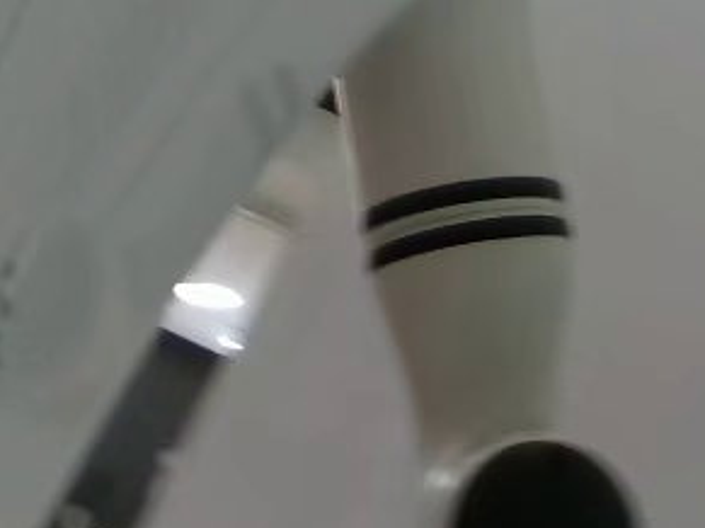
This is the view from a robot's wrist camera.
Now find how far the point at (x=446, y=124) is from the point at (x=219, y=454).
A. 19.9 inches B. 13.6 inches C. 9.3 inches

B. 13.6 inches

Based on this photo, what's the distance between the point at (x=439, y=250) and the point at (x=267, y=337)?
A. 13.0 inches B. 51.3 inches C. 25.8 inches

A. 13.0 inches

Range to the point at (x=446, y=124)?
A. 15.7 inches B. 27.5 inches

A. 15.7 inches

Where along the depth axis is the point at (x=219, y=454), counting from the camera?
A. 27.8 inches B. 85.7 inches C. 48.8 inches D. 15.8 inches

A. 27.8 inches

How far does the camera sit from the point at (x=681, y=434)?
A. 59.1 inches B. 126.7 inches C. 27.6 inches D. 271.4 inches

C. 27.6 inches

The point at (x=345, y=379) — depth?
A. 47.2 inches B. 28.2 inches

B. 28.2 inches

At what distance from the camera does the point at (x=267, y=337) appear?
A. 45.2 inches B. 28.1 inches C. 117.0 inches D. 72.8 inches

B. 28.1 inches

